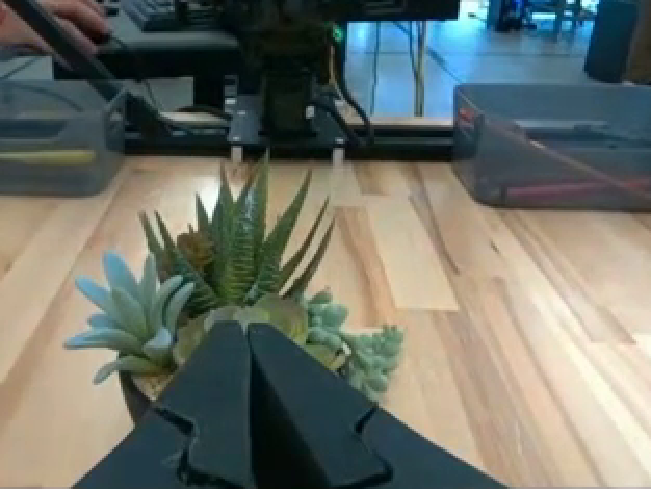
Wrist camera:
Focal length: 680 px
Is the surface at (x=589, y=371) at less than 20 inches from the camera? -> yes
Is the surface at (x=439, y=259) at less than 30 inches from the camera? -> yes
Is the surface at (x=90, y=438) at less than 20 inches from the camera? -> yes
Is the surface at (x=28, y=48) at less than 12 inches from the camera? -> no
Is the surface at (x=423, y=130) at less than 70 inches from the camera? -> yes
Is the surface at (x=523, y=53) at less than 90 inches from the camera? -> no
